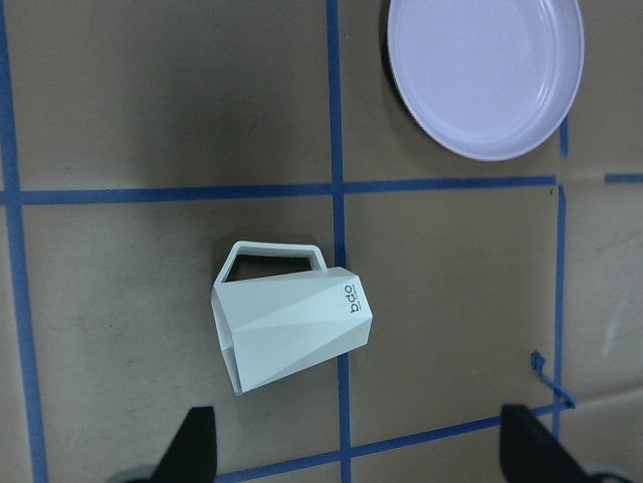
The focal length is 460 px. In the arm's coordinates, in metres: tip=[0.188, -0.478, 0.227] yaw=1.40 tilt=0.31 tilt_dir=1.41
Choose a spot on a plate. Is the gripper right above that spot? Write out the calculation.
Plate: at (487, 70)
Spot straight below the gripper: (268, 305)
Gap right in the picture: about 0.218 m
Gap up in the picture: about 0.186 m
Picture right, in the arm's axes = (cos(yaw), sin(yaw)) = (cos(1.40), sin(1.40)) = (0.170, 0.985)
Picture up, in the arm's axes = (-sin(yaw), cos(yaw)) = (-0.985, 0.170)
Move = gap right * picture right + gap up * picture up = 0.218 * (0.170, 0.985) + 0.186 * (-0.985, 0.170) = (-0.146, 0.246) m
Target = tip + move = (0.188, -0.478) + (-0.146, 0.246) = (0.042, -0.232) m
Length of the move = sqrt((-0.146)^2 + 0.246^2) = 0.286 m
Lined up (within 0.02 m)? 0.286 >= 0.02, so no
